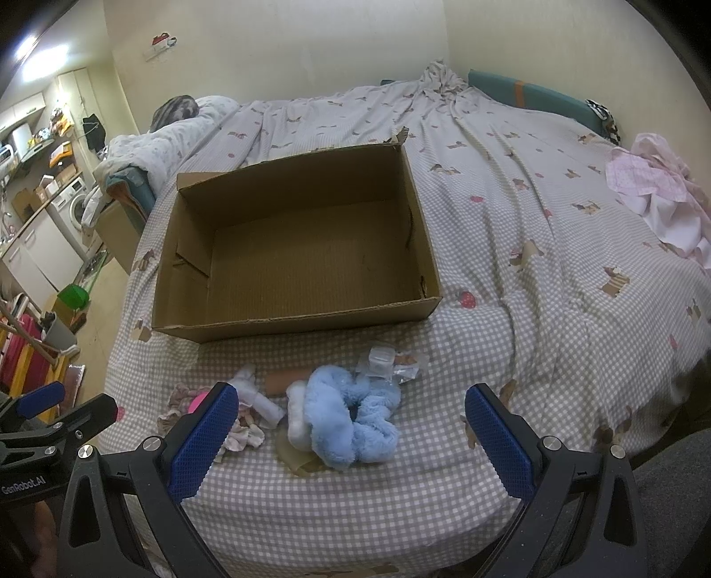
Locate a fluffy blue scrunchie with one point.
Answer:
(351, 414)

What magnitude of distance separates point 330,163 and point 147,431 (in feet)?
1.269

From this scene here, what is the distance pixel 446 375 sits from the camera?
23.5 cm

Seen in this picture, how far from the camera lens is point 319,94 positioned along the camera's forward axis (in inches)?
51.87

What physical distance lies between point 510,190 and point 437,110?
763mm

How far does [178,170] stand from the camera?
1.923 feet

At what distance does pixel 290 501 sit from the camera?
18.0 centimetres

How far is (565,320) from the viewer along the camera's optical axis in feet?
0.744

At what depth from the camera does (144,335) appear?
1.043 ft

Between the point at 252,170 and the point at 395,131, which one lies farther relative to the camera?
the point at 395,131

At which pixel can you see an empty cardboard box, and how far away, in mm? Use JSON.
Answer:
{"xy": [289, 323], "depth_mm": 229}

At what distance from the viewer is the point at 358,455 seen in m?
0.186

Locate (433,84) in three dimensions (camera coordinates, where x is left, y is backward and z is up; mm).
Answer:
(-459, -1118, 1277)

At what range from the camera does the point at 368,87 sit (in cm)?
114.3

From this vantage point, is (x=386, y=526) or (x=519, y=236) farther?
(x=519, y=236)

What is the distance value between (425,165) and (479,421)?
539mm

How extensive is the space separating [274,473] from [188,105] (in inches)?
49.74

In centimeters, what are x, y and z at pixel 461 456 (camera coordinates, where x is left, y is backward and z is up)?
(-8.9, -18.9, -12.2)
